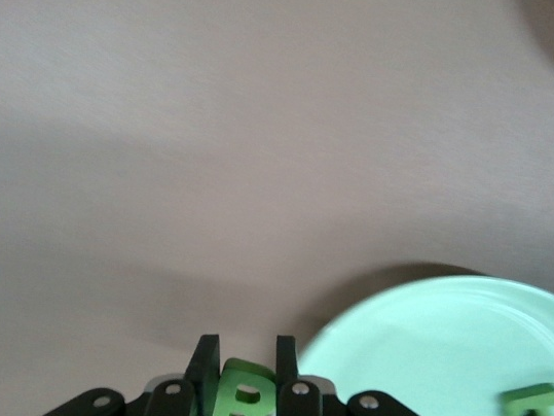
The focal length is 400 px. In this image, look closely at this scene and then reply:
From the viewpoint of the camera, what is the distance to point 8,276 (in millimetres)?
238

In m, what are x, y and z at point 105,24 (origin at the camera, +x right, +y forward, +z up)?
(-0.094, 0.219, 0.101)

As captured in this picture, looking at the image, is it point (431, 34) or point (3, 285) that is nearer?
point (431, 34)

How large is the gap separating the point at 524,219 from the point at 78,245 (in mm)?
256

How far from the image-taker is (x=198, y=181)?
0.226 metres

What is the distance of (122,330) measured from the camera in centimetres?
23.8

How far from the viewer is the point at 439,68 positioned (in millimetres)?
215

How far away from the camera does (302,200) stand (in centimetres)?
22.5

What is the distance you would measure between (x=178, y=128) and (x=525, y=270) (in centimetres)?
21.1

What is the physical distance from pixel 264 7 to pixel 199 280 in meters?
0.155

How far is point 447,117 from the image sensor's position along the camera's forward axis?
0.217 m

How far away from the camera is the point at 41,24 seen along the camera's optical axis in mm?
221

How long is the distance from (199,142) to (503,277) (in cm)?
18.7

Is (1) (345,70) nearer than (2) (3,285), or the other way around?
(1) (345,70)

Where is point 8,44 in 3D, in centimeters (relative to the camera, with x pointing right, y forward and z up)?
(-15.1, 22.3, 9.1)

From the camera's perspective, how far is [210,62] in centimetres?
21.9

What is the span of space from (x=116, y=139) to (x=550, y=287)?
0.260 metres

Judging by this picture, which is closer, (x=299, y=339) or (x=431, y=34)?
(x=431, y=34)

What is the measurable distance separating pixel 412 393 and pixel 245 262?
12.5cm

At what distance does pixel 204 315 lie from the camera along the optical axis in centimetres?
23.5

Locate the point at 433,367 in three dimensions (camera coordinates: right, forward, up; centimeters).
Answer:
(9.1, 22.8, -9.2)
